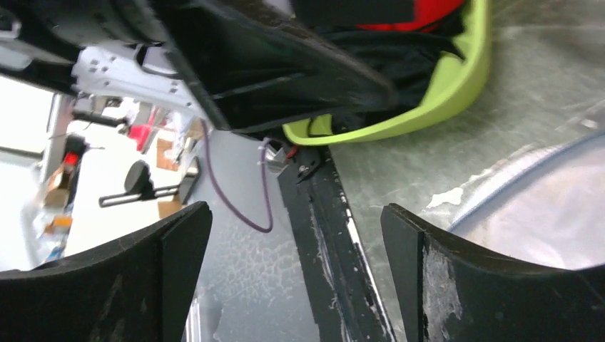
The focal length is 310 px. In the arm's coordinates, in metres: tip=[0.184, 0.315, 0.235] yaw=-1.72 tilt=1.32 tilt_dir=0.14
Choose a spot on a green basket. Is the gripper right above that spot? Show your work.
Green basket: pixel (459, 78)
Spot straight below the gripper: (480, 241)
Gap right in the image: about 0.034 m, ignoring height (the point only appears left of the landing spot because of the viewpoint)
Gap up in the image: about 0.125 m
Image right, in the arm's axes = (cos(yaw), sin(yaw)) = (cos(-1.72), sin(-1.72)) = (-0.149, -0.989)
Image up, in the arm's axes = (-sin(yaw), cos(yaw)) = (0.989, -0.149)
Move = gap right * image right + gap up * image up = 0.034 * (-0.149, -0.989) + 0.125 * (0.989, -0.149) = (0.119, -0.052) m
Goal = tip + move = (0.184, 0.315) + (0.119, -0.052) = (0.303, 0.263) m
Distance to move = sqrt(0.119^2 + (-0.052)^2) = 0.130 m
Lined up (within 0.02 m)? 0.130 >= 0.02, so no
